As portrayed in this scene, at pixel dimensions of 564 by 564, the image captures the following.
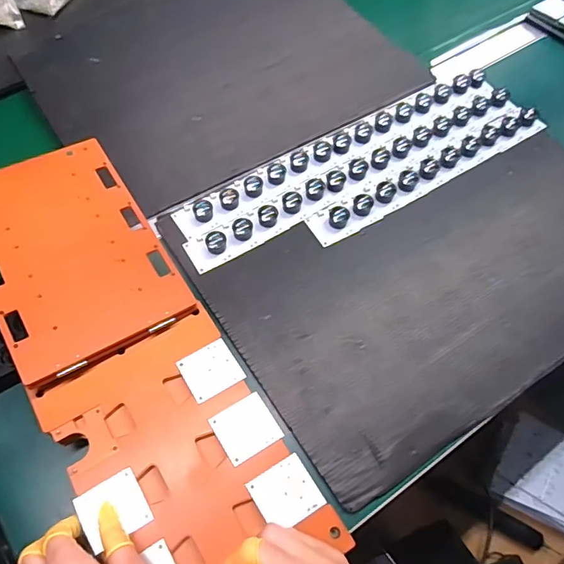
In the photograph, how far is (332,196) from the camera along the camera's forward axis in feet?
1.767

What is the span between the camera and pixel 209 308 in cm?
45.7

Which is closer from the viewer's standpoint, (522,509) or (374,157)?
(374,157)

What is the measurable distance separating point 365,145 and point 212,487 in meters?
0.437

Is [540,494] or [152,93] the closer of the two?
[152,93]

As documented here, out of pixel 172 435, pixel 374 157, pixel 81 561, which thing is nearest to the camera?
pixel 81 561

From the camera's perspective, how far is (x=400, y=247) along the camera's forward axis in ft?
1.685

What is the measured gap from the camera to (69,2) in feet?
2.339

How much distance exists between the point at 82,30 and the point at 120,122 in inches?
7.79

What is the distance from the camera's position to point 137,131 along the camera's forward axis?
1.930ft

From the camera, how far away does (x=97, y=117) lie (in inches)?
23.46

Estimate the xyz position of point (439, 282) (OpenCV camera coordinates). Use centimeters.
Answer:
(16.4, 0.2, 49.5)

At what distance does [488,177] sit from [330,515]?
429mm

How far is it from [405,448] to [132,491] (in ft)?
0.763

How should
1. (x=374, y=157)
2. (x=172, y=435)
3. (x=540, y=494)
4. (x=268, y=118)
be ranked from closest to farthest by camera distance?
(x=172, y=435), (x=374, y=157), (x=268, y=118), (x=540, y=494)

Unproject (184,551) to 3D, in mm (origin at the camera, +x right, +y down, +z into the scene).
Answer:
(-72, 200, 323)

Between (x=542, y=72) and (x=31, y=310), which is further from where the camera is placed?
(x=542, y=72)

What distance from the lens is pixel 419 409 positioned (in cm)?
42.2

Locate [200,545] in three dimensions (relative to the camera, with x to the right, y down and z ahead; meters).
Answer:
(-0.060, 0.197, 0.324)

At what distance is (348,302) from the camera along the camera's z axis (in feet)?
1.544

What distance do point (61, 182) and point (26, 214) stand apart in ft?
0.165

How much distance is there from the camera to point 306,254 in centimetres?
49.8

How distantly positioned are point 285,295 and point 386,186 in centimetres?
17.9
